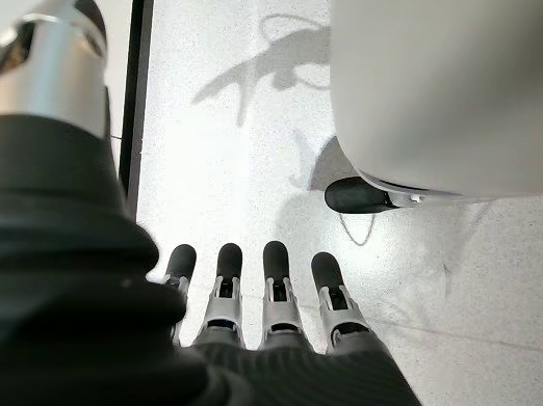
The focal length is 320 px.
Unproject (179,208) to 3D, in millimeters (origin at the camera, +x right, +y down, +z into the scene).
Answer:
(-204, 12, 705)

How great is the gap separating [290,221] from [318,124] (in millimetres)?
203

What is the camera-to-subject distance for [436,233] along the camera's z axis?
622 millimetres

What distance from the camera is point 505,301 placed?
1.974 feet

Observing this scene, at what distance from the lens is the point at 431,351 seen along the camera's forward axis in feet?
2.033

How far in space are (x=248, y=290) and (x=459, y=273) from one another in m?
0.380

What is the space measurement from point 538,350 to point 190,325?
60.5 cm

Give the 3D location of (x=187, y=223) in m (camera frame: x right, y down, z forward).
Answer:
(-0.184, 0.046, 0.700)

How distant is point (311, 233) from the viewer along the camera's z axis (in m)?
0.659

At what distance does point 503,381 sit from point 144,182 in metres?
0.761

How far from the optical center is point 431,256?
62.3 cm

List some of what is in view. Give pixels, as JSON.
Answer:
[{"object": "floor", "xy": [246, 303]}]

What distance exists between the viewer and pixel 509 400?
597 mm

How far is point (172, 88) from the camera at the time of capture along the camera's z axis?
2.338 ft

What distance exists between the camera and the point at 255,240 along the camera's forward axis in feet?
2.211
